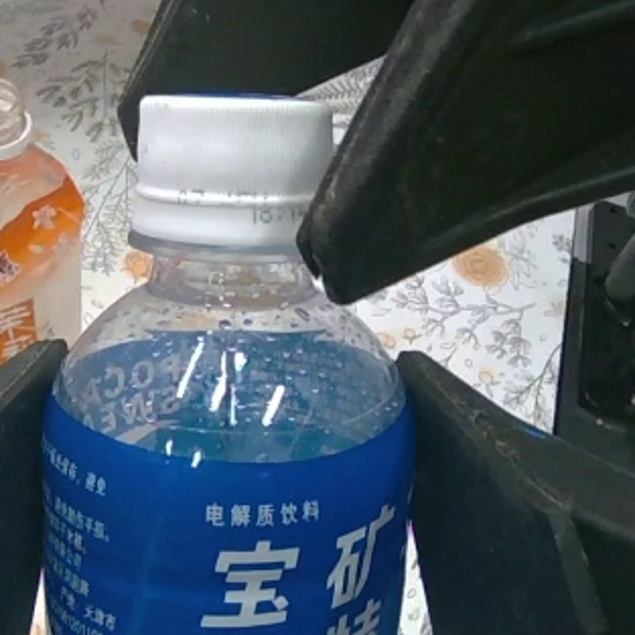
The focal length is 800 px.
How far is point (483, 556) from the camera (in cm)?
9.7
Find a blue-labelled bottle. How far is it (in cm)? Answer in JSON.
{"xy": [224, 546], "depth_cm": 10.2}
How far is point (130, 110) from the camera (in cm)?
14.8
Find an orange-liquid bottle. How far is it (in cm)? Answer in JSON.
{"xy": [1, 264], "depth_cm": 30.6}
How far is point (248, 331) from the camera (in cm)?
11.3
